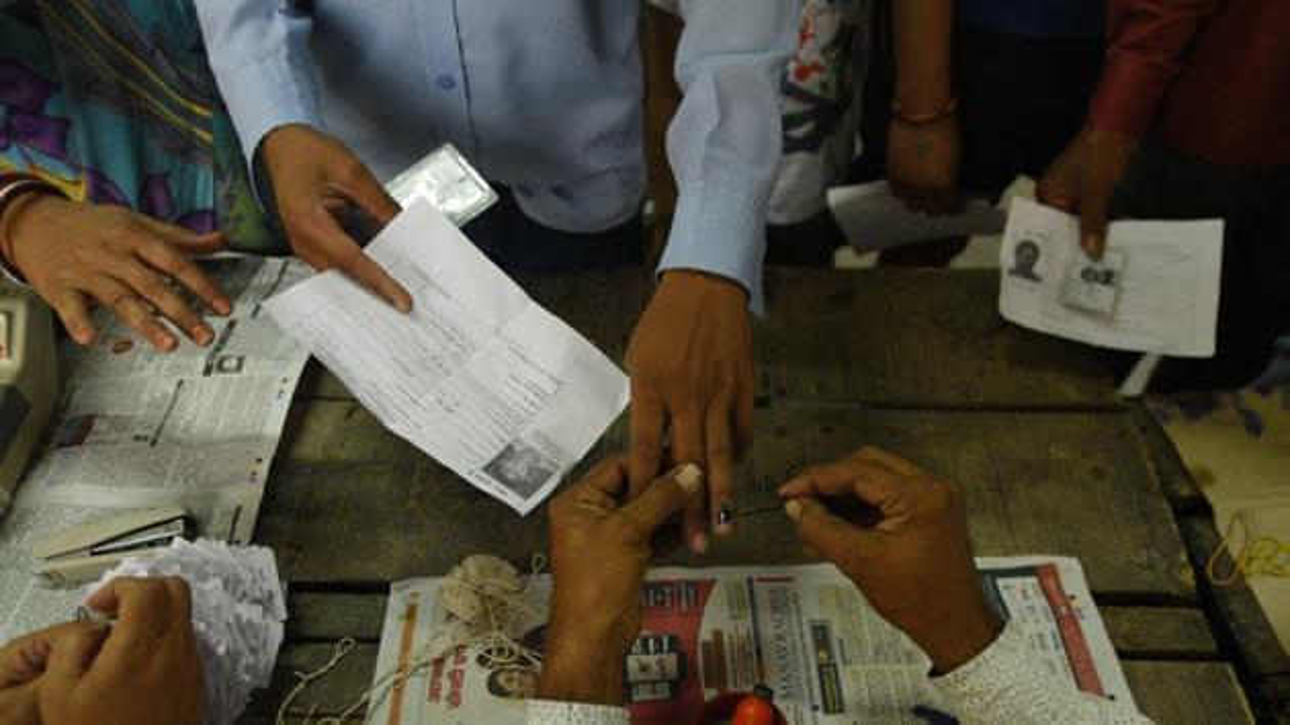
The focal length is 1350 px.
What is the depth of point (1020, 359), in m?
1.00
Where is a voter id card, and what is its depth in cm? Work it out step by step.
Pixel: (445, 185)
Edge pixels: (396, 177), (496, 197)
Size in pixels = √((496 - 396)² + (197 - 177)²) = 102 px
Physical size ≈ 6.8 cm
Depth = focal length · physical size / size in pixels = 1350 · 6.8 / 102 = 90.0 cm
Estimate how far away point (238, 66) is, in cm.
87.2
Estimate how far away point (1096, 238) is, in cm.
102.9
